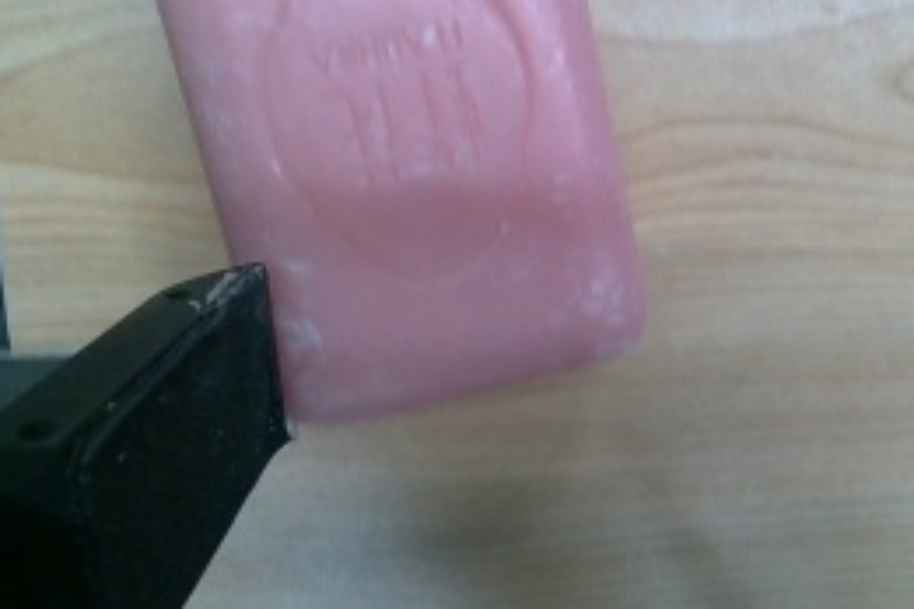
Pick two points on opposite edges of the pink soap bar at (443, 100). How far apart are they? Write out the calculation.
Actual span ≈ 4.9 cm
Edges: (202, 150), (597, 69)
Apparent span = √((597 - 202)² + (150 - 69)²) = 403 px
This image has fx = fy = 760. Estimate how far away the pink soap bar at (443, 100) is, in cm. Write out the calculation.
Distance = focal length × actual span / apparent span = 760 × 4.9 / 403 = 9.2 cm
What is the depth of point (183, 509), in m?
0.070
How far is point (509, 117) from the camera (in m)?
0.092
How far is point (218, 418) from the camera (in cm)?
7.5
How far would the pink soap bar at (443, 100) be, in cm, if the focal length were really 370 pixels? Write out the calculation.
Distance = focal length × actual span / apparent span = 370 × 4.9 / 403 = 4.5 cm
